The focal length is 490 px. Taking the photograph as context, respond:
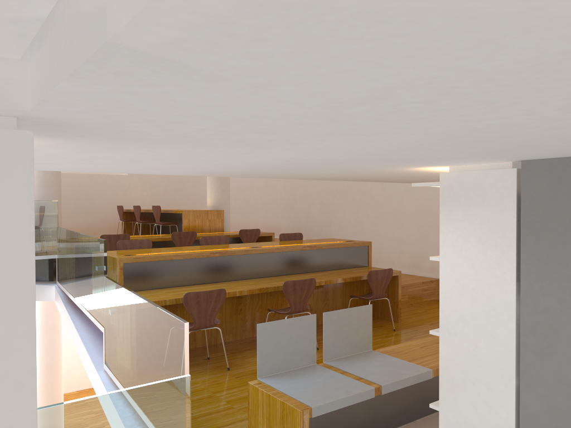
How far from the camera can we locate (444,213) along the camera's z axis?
2127mm

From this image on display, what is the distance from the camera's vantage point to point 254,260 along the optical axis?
5.23 metres

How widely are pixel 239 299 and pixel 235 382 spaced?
1300 mm

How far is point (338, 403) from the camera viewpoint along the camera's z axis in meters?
2.66

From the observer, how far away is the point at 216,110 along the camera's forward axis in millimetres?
847

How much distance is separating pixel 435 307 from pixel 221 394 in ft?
12.8

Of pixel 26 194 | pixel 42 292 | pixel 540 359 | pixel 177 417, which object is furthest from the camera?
pixel 42 292

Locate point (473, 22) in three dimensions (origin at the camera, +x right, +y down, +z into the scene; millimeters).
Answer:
(167, -171, 440)

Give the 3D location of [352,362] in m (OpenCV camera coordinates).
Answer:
(0.44, 0.98, 3.27)

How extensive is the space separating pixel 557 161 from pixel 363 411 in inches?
93.1

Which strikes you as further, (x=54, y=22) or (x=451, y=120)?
(x=451, y=120)

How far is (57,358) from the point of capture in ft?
28.5

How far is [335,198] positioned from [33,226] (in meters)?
8.11

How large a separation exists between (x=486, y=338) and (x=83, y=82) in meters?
1.83

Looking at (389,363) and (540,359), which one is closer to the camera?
(540,359)

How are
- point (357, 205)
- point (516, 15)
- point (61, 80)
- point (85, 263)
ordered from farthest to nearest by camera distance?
point (357, 205) → point (85, 263) → point (61, 80) → point (516, 15)

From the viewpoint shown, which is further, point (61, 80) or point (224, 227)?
point (224, 227)

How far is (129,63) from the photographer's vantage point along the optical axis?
568 mm

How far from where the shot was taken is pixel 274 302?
5332 mm

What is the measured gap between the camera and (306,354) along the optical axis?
3189mm

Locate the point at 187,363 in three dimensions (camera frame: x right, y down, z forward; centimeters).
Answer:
(-52, 80, 264)

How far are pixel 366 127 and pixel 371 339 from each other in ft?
9.03

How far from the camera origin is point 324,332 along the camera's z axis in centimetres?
328
